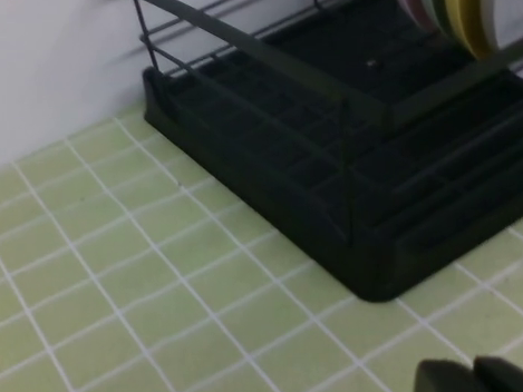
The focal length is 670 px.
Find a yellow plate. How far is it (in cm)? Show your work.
Position in the image: (466, 28)
Edges: (447, 11), (479, 8)
Span in pixels = √((479 − 447)² + (11 − 8)²) = 32 px
True span ≈ 2.3 cm
Depth = focal length × true span / span in pixels = 670 × 2.3 / 32 = 48.2 cm
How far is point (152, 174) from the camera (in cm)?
55.3
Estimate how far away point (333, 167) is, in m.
0.518
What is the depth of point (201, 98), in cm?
62.0
